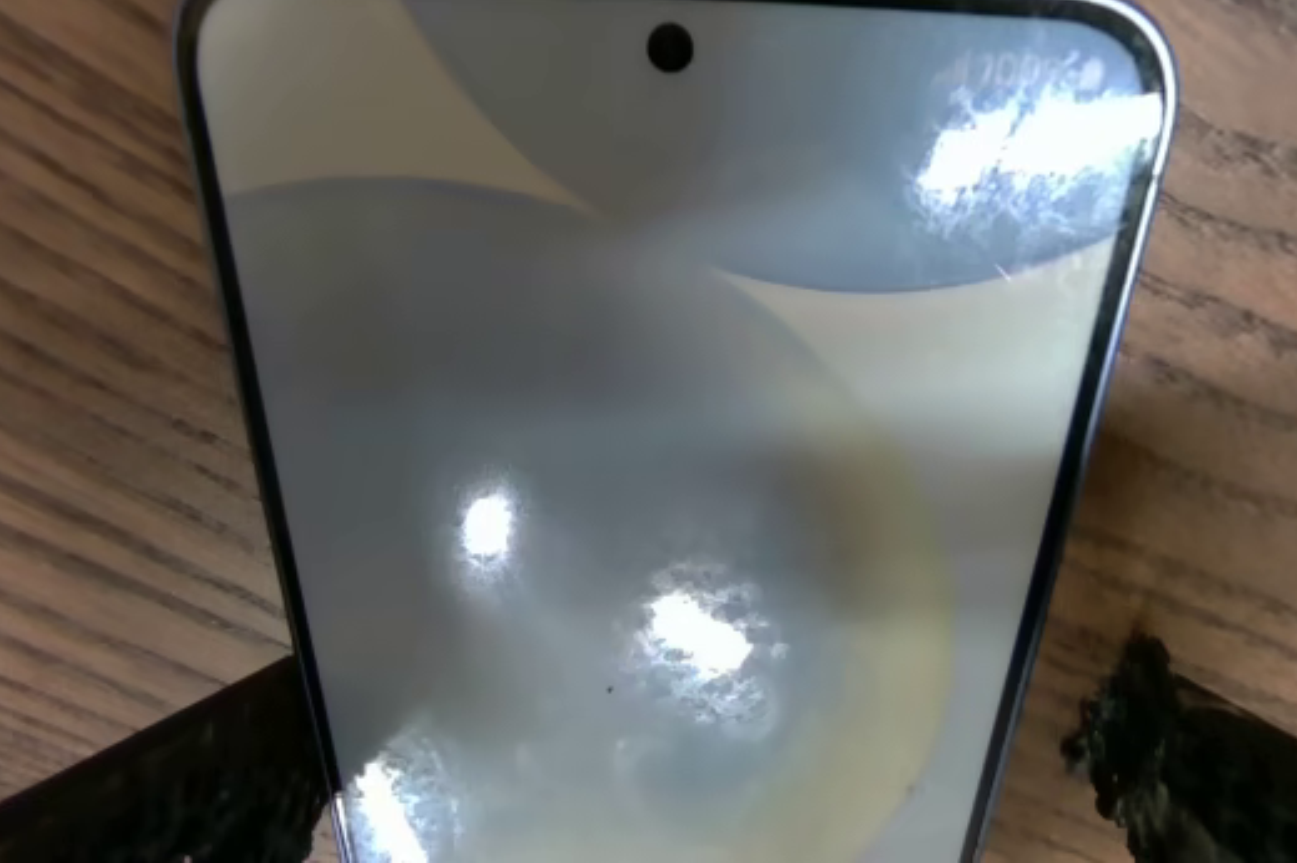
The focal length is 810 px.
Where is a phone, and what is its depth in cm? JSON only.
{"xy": [677, 235], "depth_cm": 6.7}
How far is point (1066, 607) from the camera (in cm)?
8.9
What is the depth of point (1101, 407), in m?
0.075
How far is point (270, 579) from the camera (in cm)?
9.0
